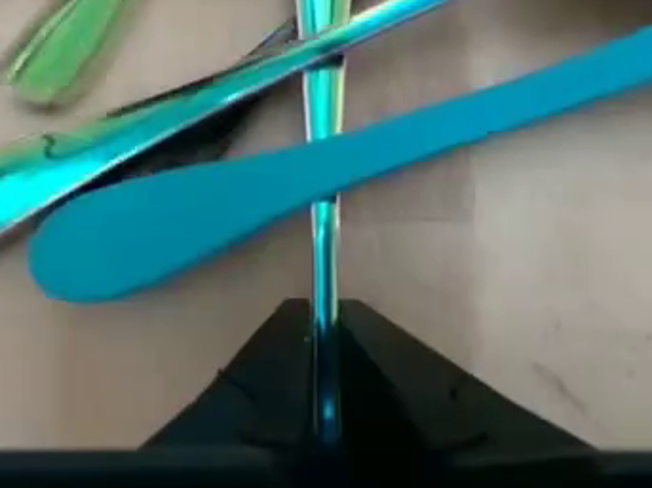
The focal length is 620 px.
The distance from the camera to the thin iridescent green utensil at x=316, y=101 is ten centimetres.
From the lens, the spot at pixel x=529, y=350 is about eleven centimetres away.
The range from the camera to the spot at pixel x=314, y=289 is eleven centimetres.
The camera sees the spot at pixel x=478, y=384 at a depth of seven centimetres.
